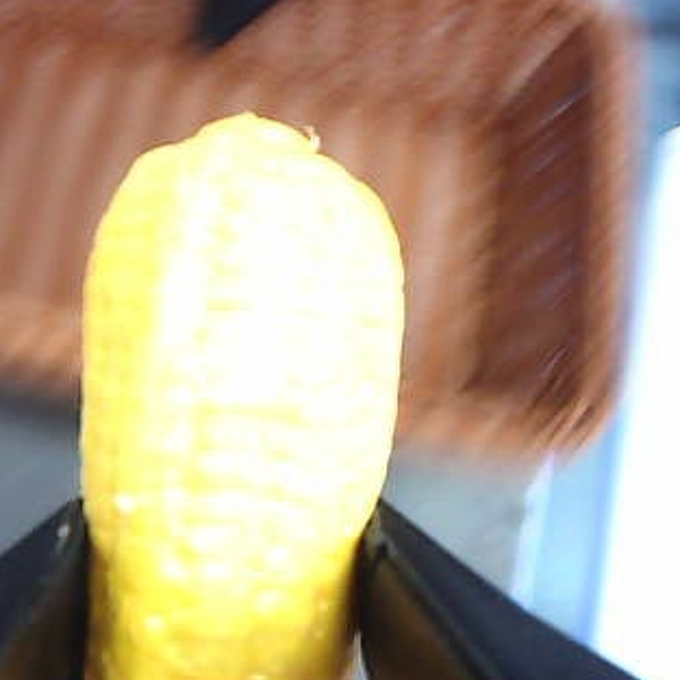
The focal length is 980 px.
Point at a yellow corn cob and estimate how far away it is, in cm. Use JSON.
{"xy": [242, 279], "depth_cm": 11.1}
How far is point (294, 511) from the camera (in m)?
0.11
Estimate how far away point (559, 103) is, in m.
0.45
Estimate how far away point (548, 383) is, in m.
0.39
